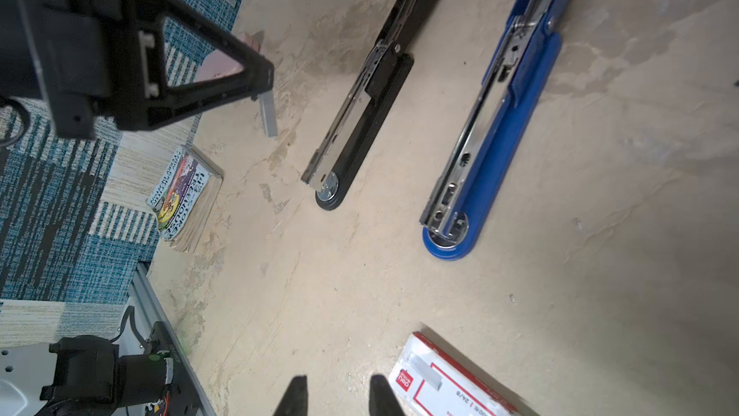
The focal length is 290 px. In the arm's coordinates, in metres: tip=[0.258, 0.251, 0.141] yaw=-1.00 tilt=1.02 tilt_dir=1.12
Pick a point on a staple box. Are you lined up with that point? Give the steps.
Staple box: pixel (447, 403)
Spot straight below the gripper: (455, 369)
Offset right in the image ≈ -0.007 m
Offset up in the image ≈ -0.019 m
Image right, in the arm's axes = (cos(yaw), sin(yaw)) = (cos(-1.00), sin(-1.00)) = (0.540, -0.841)
Image up, in the arm's axes = (-sin(yaw), cos(yaw)) = (0.841, 0.540)
Move = offset right × image right + offset up × image up = -0.007 × (0.540, -0.841) + (-0.019) × (0.841, 0.540) = (-0.020, -0.004) m
New position = tip + move = (0.258, 0.251) + (-0.020, -0.004) = (0.238, 0.247) m
Distance to move = √((-0.020)² + (-0.004)²) = 0.02040 m
Lined up (within 0.02 m)? 0.02040 ≥ 0.02, so no
